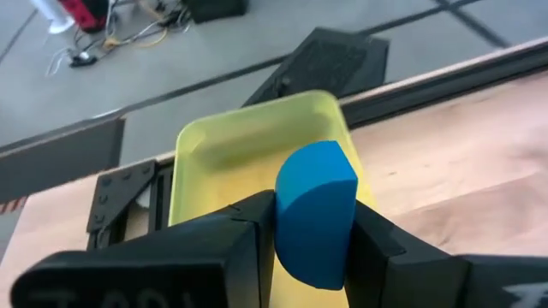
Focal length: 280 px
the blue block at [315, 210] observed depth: 0.08 meters.
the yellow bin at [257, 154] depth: 0.27 meters.
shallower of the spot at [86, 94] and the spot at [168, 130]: The spot at [168, 130].
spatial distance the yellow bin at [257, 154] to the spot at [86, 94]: 2.42 meters.
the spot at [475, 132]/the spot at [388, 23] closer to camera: The spot at [475, 132].
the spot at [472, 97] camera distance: 0.27 meters.
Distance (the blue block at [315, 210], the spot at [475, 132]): 0.25 meters.
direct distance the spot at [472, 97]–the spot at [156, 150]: 1.60 meters.
